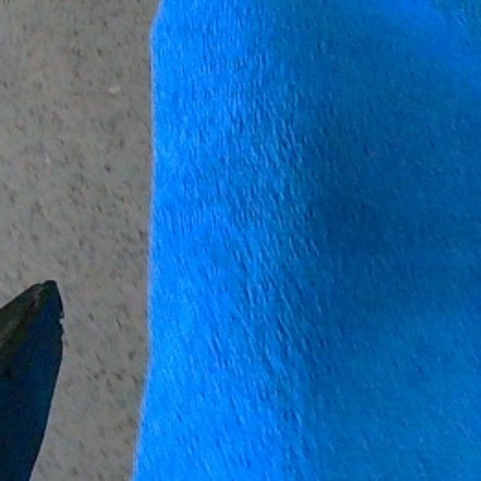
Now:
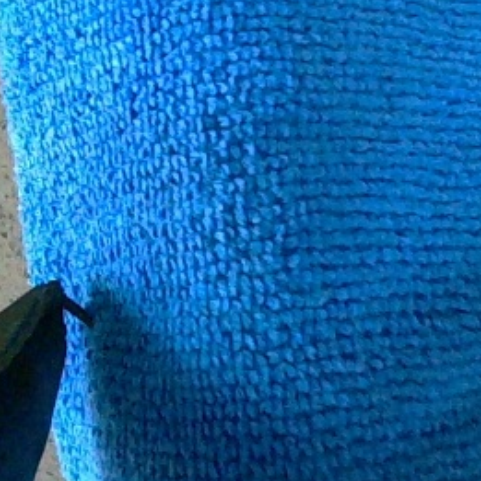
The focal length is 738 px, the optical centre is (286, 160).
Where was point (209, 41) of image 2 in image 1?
[286, 108]
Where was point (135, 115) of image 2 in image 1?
[241, 132]
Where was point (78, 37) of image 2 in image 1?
[213, 94]
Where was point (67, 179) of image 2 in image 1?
[197, 160]
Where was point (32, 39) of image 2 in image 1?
[183, 89]
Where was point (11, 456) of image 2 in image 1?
on the gripper
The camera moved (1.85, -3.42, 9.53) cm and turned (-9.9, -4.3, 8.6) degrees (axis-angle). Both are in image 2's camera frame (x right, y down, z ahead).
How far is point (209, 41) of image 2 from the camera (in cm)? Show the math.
Same point in image 1: (286, 108)
Lens distortion: small
Without the rotation = (286, 108) rotated by (9.9, 4.3, -8.6) degrees = (324, -27)
Parallax in x = 324 - 209 = 115 px
Pixels from centre = 324 - 286 = 38 px
Depth = (focal length * move right - pixels from centre * move ahead) / parallax = (738 * 1.85 - 38 * 9.53) / 115 = (1365.3 - 362.14) / 115 = 1003.16 / 115 = 8.7 cm
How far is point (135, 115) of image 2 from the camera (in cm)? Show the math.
Same point in image 1: (241, 132)
Lens distortion: small
Without the rotation = (241, 132) rotated by (9.9, 4.3, -8.6) degrees = (283, 6)
Parallax in x = 283 - 135 = 148 px
Pixels from centre = 283 - 286 = -3 px
Depth = (focal length * move right - pixels from centre * move ahead) / parallax = (738 * 1.85 - (-3) * 9.53) / 148 = (1365.3 - (-28.59)) / 148 = 1393.89 / 148 = 9.4 cm
